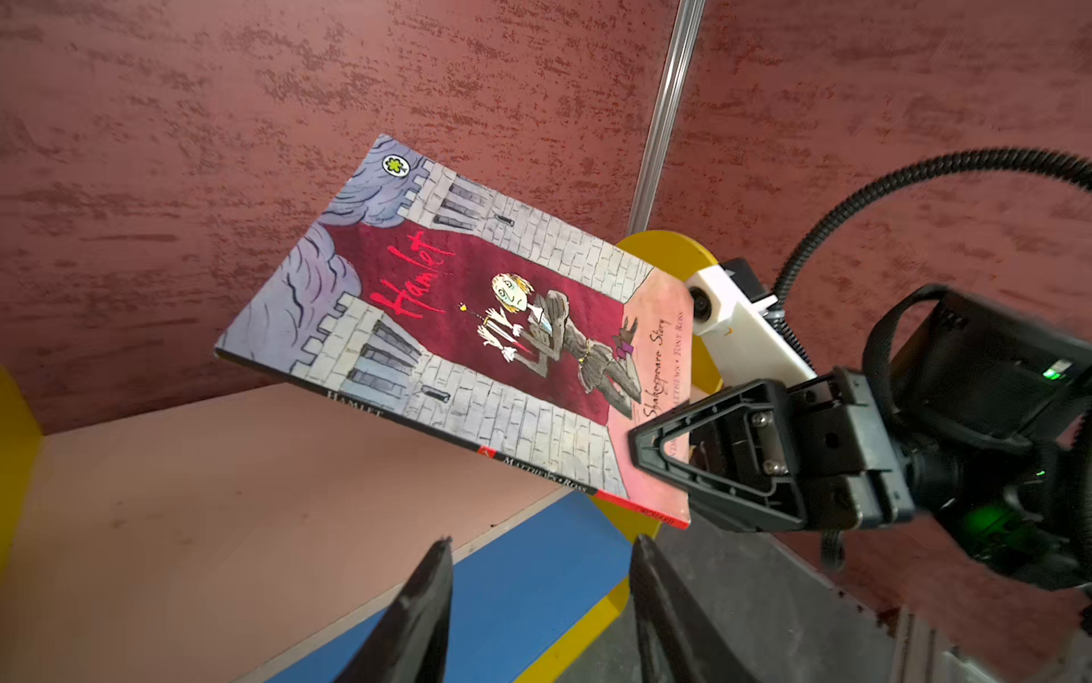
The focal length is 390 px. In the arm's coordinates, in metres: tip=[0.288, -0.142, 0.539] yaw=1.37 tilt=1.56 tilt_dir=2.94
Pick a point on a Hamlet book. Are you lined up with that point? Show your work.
Hamlet book: pixel (472, 319)
Where the gripper would land if lowered straight down: below the picture
Error right in the picture ≈ -0.031 m
Error up in the picture ≈ 0.099 m
Picture right, in the arm's axes = (cos(yaw), sin(yaw)) = (cos(1.37), sin(1.37)) = (0.199, 0.980)
Picture up, in the arm's axes = (-sin(yaw), cos(yaw)) = (-0.980, 0.199)
Move = error right * picture right + error up * picture up = -0.031 * (0.199, 0.980) + 0.099 * (-0.980, 0.199) = (-0.103, -0.011) m
New position = tip + move = (0.288, -0.142) + (-0.103, -0.011) = (0.185, -0.153) m
Distance to move = sqrt((-0.103)^2 + (-0.011)^2) = 0.104 m
Lined up (within 0.02 m)? 0.104 >= 0.02, so no
